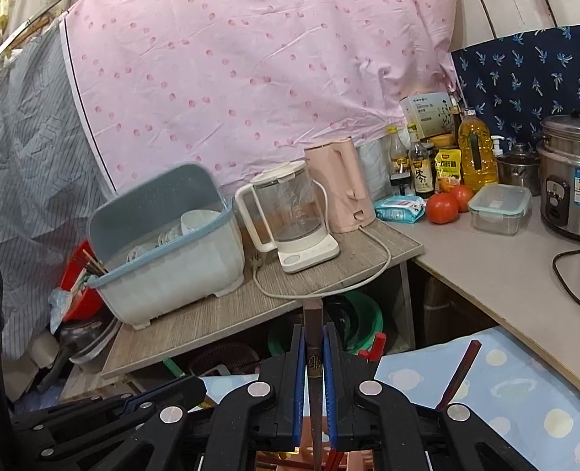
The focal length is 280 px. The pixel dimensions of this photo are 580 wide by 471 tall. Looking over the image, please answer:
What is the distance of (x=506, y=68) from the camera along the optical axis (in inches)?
23.86

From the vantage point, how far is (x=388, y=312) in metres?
0.794

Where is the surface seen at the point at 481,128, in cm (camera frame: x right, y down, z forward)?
(51.4, -31.2, 61.1)

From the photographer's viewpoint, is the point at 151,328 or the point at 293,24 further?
the point at 293,24

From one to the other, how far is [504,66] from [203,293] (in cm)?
114.5

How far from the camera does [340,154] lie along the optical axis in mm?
671

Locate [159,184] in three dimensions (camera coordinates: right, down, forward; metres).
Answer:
(-0.341, -0.138, 0.678)

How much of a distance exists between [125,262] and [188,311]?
0.283 meters

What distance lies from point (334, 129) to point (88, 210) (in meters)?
0.845

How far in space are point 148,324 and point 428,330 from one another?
2.665 ft

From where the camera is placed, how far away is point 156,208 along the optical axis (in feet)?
2.491

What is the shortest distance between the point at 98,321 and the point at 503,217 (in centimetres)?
109.3

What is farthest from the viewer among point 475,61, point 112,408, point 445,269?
point 475,61

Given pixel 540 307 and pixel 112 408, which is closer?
pixel 112 408

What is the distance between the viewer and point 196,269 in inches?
23.69

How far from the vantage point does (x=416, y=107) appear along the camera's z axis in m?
0.890

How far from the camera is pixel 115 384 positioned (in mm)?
590

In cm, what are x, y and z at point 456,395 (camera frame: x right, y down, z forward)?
(22.5, 21.5, 29.1)

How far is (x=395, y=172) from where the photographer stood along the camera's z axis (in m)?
0.912

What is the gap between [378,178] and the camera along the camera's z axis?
930 millimetres

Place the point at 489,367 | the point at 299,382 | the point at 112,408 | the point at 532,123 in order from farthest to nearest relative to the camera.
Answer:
the point at 532,123 → the point at 489,367 → the point at 112,408 → the point at 299,382

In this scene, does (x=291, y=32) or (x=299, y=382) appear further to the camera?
(x=291, y=32)

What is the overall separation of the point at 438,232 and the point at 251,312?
19.19 inches
